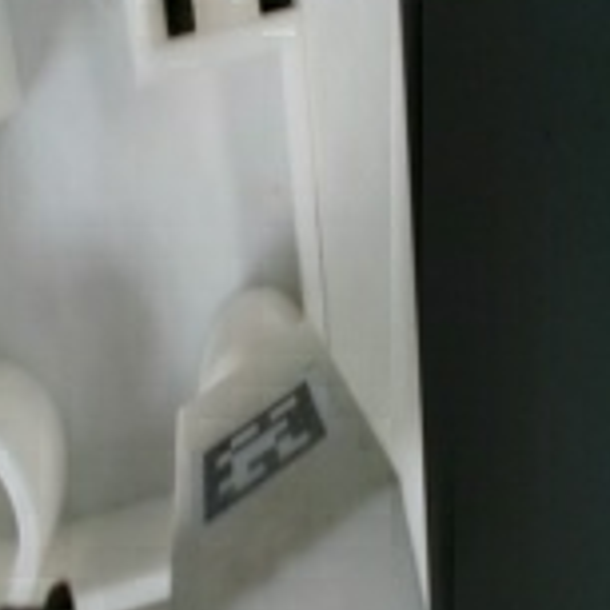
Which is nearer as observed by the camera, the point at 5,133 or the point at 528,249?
the point at 5,133

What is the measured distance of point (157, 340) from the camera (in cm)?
16.0

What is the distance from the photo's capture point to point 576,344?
0.579ft

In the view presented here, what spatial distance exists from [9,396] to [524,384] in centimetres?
13.4

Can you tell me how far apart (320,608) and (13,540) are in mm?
119

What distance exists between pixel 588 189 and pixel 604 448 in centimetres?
4.4

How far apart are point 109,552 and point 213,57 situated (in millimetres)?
74

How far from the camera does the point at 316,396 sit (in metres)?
0.10

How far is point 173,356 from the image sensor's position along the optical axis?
6.34 inches

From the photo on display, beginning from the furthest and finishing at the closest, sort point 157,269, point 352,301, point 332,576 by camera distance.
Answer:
1. point 157,269
2. point 352,301
3. point 332,576

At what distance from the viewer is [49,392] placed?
159 millimetres

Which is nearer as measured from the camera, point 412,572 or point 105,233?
point 412,572

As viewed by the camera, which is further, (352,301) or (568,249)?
(568,249)

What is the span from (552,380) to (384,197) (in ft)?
0.24

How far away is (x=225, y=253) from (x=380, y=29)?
52mm

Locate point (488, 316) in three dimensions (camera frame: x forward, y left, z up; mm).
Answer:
(172, -50, -2)

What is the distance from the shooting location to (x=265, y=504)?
0.09 m

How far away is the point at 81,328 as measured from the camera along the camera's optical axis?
0.16 meters

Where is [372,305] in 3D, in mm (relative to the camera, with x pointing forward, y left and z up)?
(138, -15, 0)

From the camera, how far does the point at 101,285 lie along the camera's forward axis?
0.16m

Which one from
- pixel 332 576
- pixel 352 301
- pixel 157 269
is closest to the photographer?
pixel 332 576

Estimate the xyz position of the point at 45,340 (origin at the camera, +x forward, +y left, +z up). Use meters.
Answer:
(0.157, 0.065, -0.005)

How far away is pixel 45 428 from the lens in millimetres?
153
